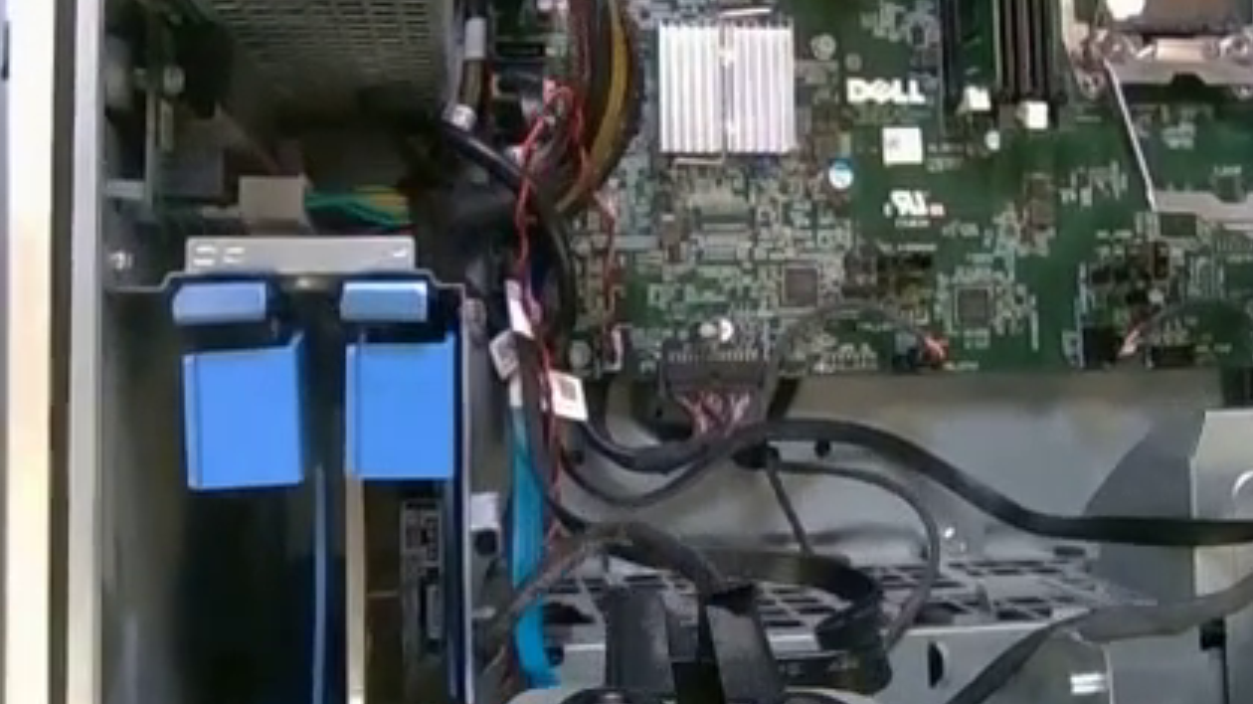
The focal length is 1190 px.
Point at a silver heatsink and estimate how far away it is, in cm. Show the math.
Pixel: (726, 73)
Endpoints: (726, 13), (726, 153)
Apparent span = 153 − 13 = 140 px
Actual span ≈ 4.6 cm
Depth = focal length × actual span ÷ apparent span = 1190 × 4.6 ÷ 140 = 39.1 cm
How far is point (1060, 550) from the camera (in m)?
0.38
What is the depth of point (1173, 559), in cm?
31.0
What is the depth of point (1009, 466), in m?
0.40
